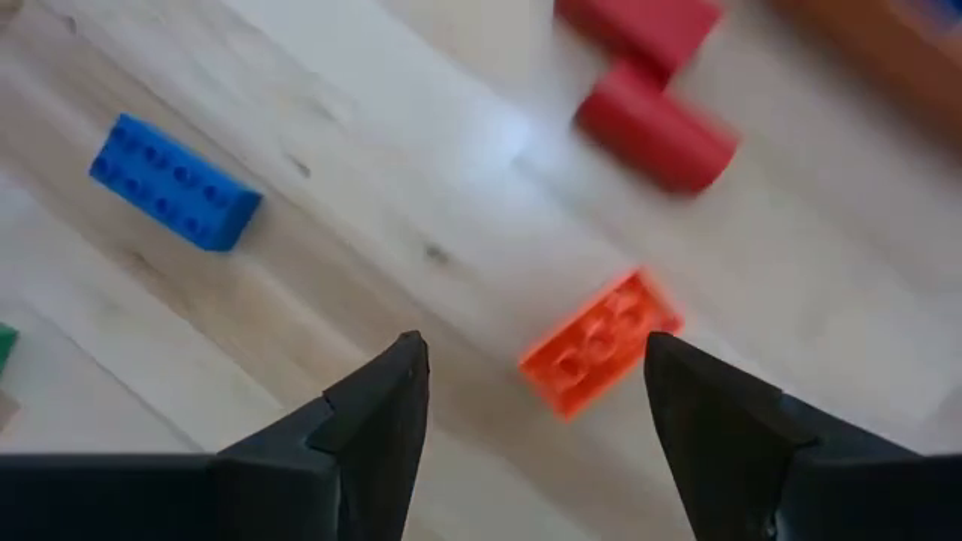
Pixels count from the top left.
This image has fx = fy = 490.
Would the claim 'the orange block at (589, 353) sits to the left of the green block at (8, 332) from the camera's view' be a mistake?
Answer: yes
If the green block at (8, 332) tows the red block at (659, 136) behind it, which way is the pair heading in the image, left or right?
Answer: left
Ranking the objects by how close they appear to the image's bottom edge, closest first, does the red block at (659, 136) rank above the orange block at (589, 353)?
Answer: no
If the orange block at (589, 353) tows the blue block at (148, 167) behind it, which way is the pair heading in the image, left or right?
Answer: right
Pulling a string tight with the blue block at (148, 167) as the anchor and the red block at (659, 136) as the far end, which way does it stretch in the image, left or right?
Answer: right
